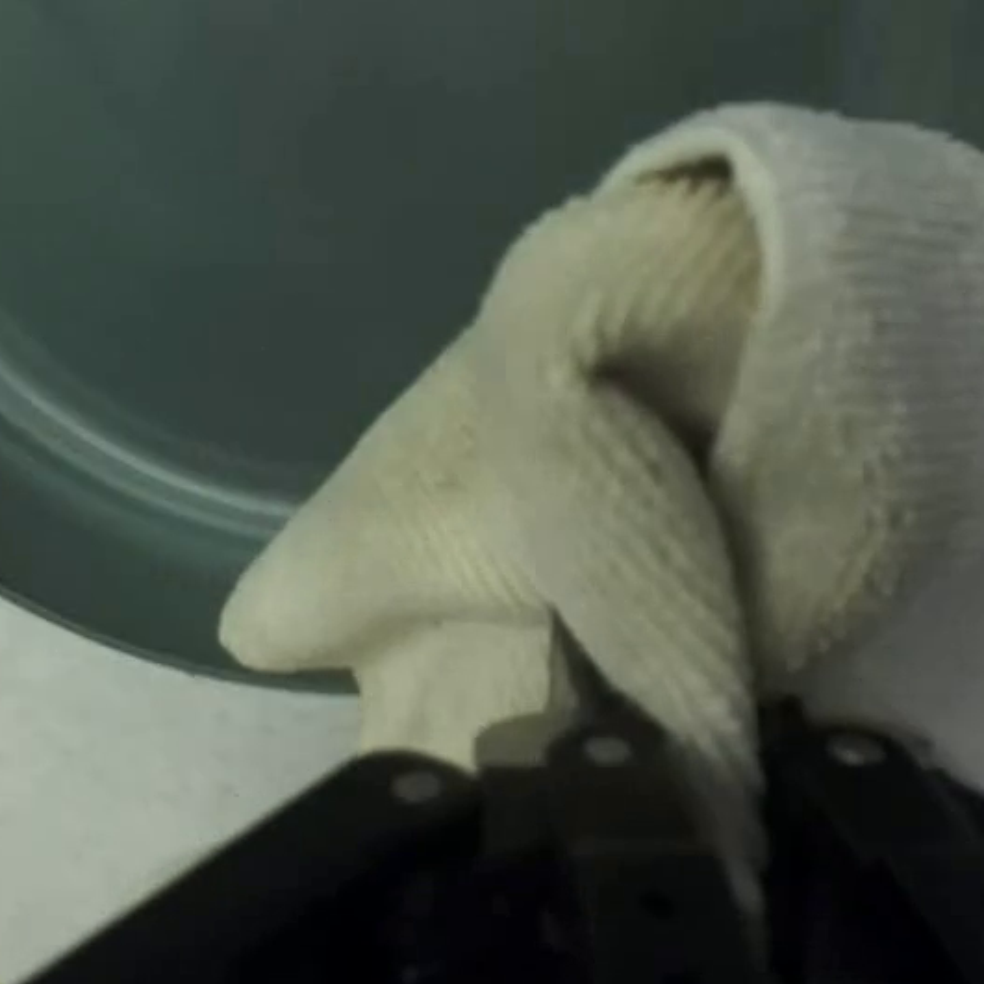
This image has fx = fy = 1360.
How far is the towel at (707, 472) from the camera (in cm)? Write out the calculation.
Physical span: about 5.5 cm
Endpoints: (482, 303), (884, 605)
Span in the image = sqrt((884 - 482)^2 + (605 - 303)^2) = 503 px
Distance from the camera = focal length * physical span / span in the image = 1360 * 5.5 / 503 = 14.9 cm
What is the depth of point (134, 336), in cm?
27.3
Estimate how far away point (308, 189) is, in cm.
25.3
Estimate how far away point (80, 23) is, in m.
0.249
